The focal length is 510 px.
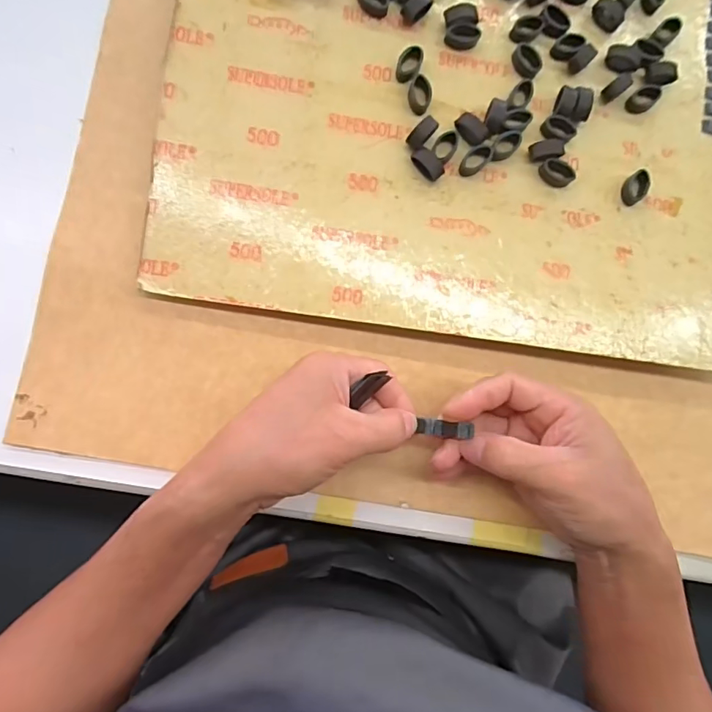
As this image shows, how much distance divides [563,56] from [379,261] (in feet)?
0.61

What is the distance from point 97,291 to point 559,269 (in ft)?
0.96

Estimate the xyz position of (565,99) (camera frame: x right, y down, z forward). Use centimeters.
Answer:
(13.5, -16.5, 32.6)

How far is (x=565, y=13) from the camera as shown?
33.8 cm

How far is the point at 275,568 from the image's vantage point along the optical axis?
426 mm

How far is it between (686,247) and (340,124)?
240mm

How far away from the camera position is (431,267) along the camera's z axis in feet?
1.05

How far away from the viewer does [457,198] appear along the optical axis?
325 millimetres

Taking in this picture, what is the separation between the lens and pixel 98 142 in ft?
1.04

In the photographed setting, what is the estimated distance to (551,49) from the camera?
33.6cm

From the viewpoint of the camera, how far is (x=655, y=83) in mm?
339

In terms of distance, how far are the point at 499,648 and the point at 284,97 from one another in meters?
0.45

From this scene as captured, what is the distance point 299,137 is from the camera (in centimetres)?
31.7

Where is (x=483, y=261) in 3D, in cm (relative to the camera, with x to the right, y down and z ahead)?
(8.2, -6.1, 32.3)

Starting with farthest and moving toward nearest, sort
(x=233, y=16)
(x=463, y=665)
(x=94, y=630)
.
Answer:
(x=233, y=16)
(x=463, y=665)
(x=94, y=630)

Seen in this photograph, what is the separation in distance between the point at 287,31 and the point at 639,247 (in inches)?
10.47

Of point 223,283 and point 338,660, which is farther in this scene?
point 223,283

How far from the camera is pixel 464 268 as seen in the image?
1.057 feet

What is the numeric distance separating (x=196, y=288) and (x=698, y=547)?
14.49 inches

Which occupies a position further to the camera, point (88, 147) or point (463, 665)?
point (88, 147)

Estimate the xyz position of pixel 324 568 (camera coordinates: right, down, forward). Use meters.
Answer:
(-0.025, 0.172, 0.409)

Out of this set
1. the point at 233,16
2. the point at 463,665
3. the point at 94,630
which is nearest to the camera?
the point at 94,630
